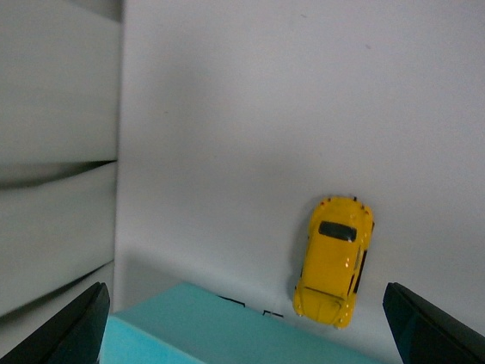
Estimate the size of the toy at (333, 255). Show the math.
Physical span ≈ 10.0 cm
Edges: (318, 322), (348, 197)
Span in pixels = sqrt((348 - 318)^2 + (322 - 197)^2) = 129 px
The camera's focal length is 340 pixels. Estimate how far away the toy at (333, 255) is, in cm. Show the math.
Depth = focal length * physical span / span in pixels = 340 * 10.0 / 129 = 26.4 cm
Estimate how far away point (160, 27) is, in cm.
31.4
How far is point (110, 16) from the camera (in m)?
0.318
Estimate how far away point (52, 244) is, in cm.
30.3
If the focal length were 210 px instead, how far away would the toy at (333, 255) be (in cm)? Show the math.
Depth = focal length * physical span / span in pixels = 210 * 10.0 / 129 = 16.3 cm
